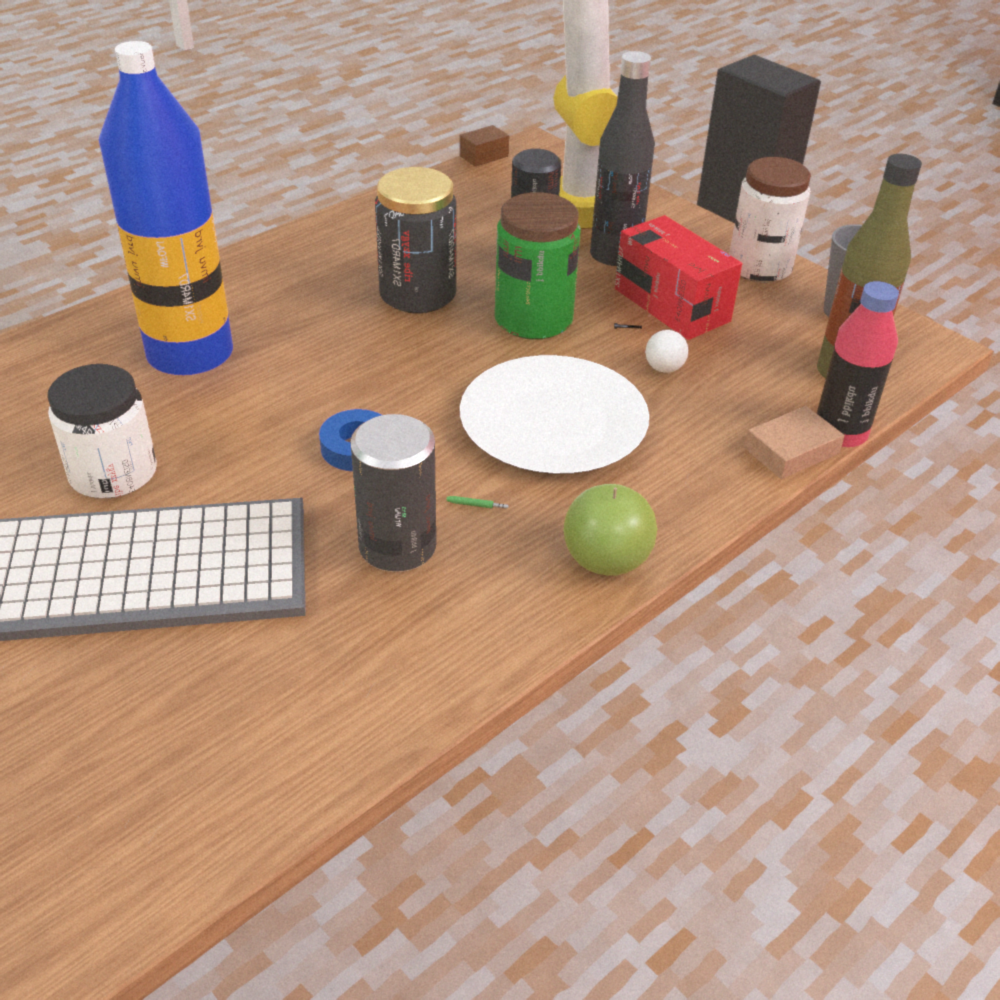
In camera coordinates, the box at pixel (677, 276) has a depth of 1.21 m.
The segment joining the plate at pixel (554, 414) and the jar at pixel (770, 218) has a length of 0.35 m.
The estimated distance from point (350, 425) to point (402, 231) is 0.23 m.
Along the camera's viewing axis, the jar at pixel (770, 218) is 1.26 m out.
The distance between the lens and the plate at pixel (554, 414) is 1.13 m.
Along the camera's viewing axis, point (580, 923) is 1.60 m out.
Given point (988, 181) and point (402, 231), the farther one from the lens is point (988, 181).
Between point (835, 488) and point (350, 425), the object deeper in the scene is point (835, 488).
